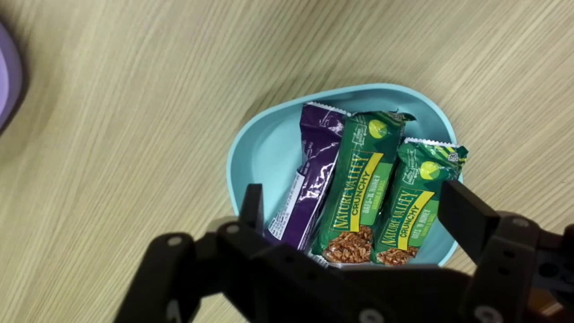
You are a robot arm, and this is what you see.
Where along the depth axis is the purple bar located at (318,179), counting from the camera? [cm] Roughly is fine. Answer in a sentence.
Seen from the camera, the purple bar located at (318,179) lies at a depth of 26 centimetres.

Where along the depth axis is point (192,219), counting from the camera? [cm] Roughly is fine. Answer in a sentence.
Seen from the camera, point (192,219) lies at a depth of 33 centimetres.

Where along the depth axis is point (50,205), counting from the camera? [cm] Roughly is fine. Answer in a sentence.
Seen from the camera, point (50,205) lies at a depth of 33 centimetres.

Where along the depth axis is point (554,183), counting from the camera? [cm] Roughly is fine. Answer in a sentence.
Seen from the camera, point (554,183) lies at a depth of 28 centimetres.

Where along the depth axis is point (61,305), counting from the camera? [cm] Roughly is fine. Answer in a sentence.
Seen from the camera, point (61,305) lies at a depth of 38 centimetres.

Where along the depth axis is point (421,281), counting from the camera? [cm] Roughly is fine. Answer in a sentence.
Seen from the camera, point (421,281) lies at a depth of 9 centimetres.

Distance of point (228,305) from the lens? [cm] Roughly is fine. Answer in a sentence.
Looking through the camera, point (228,305) is about 36 centimetres away.

Camera distance of point (173,300)? [cm] Roughly is fine. Answer in a sentence.
Relative to the camera, point (173,300) sits at a depth of 8 centimetres.

